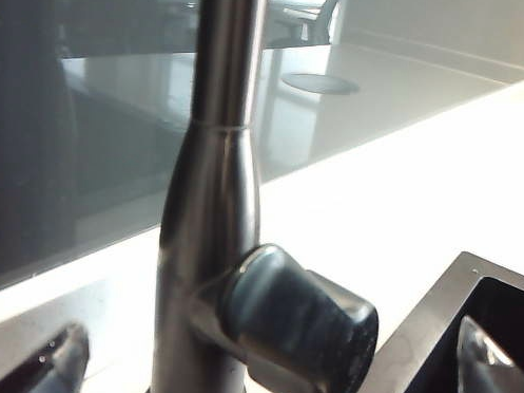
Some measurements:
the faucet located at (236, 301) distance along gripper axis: 0.6 centimetres
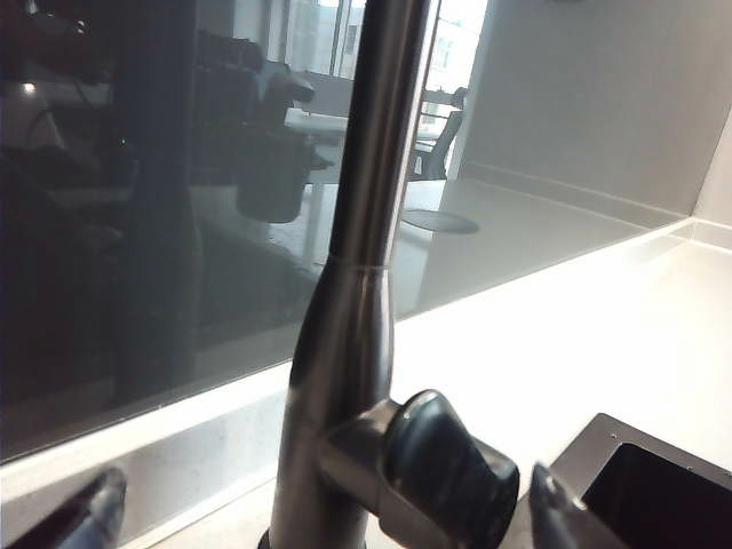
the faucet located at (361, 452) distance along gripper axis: 6.6 centimetres
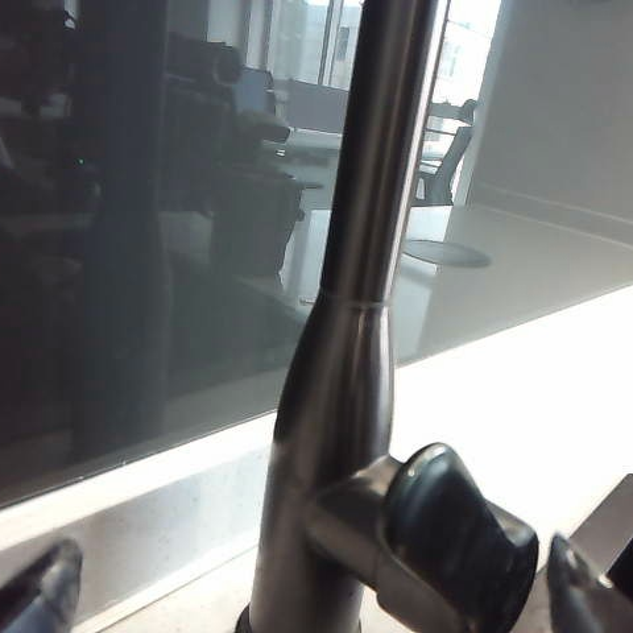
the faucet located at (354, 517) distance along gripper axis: 6.8 centimetres
